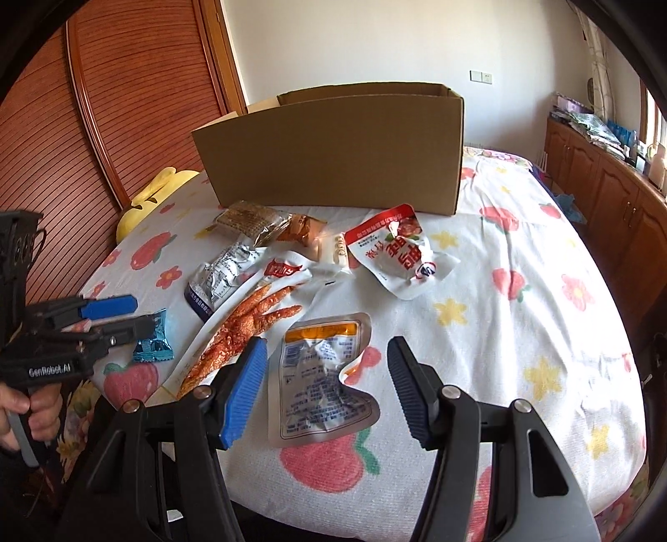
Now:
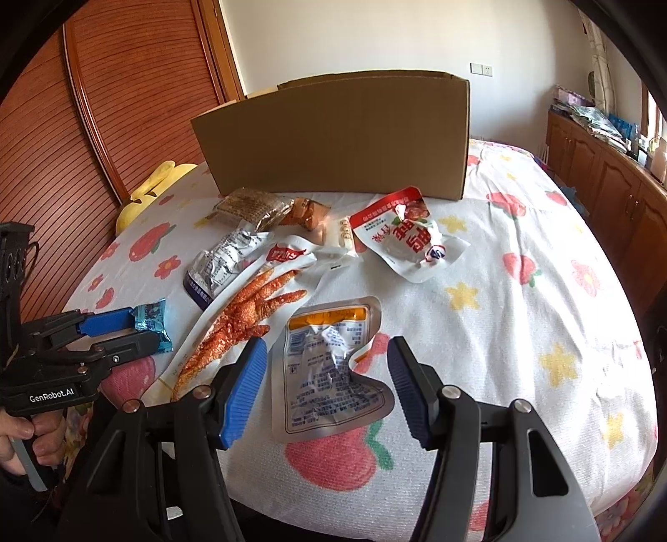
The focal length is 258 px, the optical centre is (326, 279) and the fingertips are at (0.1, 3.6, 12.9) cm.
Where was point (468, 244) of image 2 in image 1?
[458, 261]
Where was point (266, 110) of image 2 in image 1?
[266, 125]
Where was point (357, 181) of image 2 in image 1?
[353, 196]
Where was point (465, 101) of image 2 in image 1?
[460, 120]
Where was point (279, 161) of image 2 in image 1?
[278, 175]
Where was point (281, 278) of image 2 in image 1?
[278, 293]
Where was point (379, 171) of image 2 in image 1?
[374, 187]
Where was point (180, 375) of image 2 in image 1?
[183, 383]
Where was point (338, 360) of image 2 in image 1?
[329, 373]
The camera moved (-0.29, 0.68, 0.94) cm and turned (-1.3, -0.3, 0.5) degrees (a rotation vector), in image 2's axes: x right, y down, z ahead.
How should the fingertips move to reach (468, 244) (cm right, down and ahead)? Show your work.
Match in image 1: (458, 261)
Lens distortion: too large to triangulate
Depth ≈ 16.5 cm
Right of the camera ≈ 10.3 cm
Down from the camera ≈ -2.5 cm
From the fingertips = (right, down, depth) - fingertips = (10.3, -2.5, 16.5) - (0.1, 3.6, 12.9) = (10.2, -6.1, 3.6) cm
Between the fingers? no
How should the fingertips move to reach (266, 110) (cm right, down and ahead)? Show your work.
Match in image 1: (266, 125)
Lens distortion: too large to triangulate
Depth ≈ 20.5 cm
Right of the camera ≈ -5.8 cm
Down from the camera ≈ -16.3 cm
From the fingertips = (right, down, depth) - fingertips = (-5.8, -16.3, 20.5) - (0.1, 3.6, 12.9) = (-5.9, -19.9, 7.6) cm
Between the fingers? no
